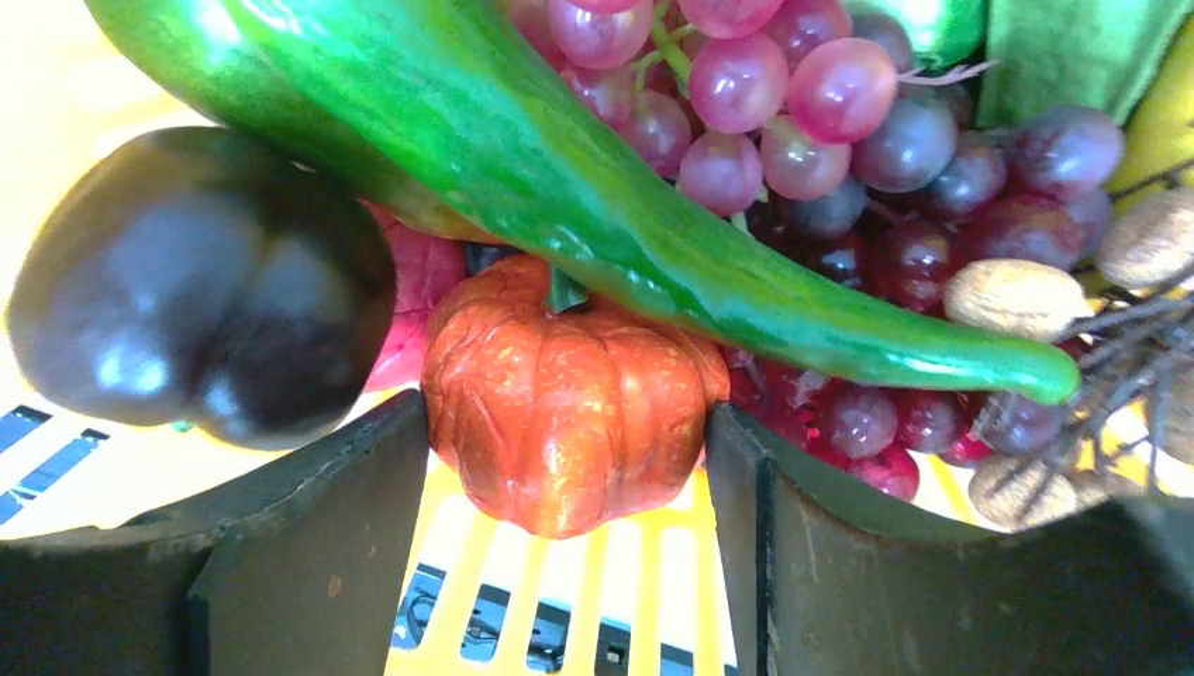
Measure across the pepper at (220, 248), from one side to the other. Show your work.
Physical size ≈ 5.5 cm
Edge pixels: (162, 422), (257, 139)
Apparent size = √((257 − 162)² + (422 − 139)²) = 299 px
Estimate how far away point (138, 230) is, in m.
0.099
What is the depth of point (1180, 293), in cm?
12.9
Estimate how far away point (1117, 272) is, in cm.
13.4
